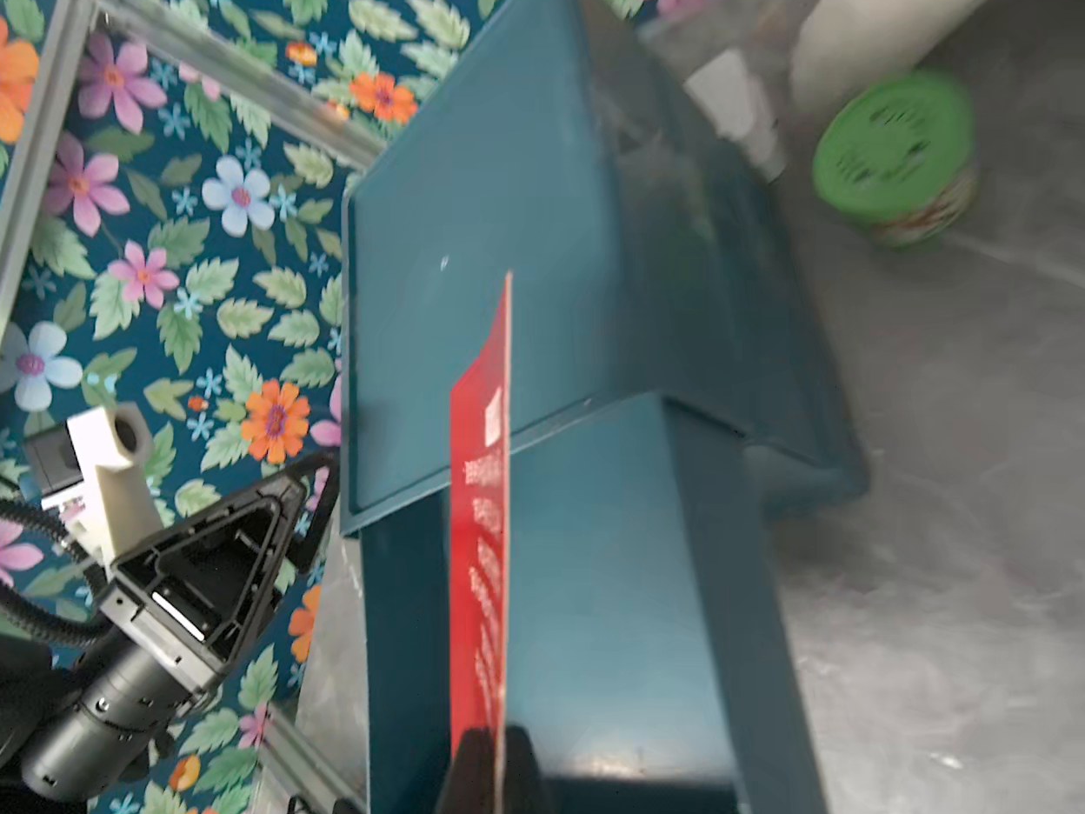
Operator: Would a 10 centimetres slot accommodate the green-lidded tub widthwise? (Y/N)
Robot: Y.
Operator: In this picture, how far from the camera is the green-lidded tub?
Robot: Maybe 29 centimetres.
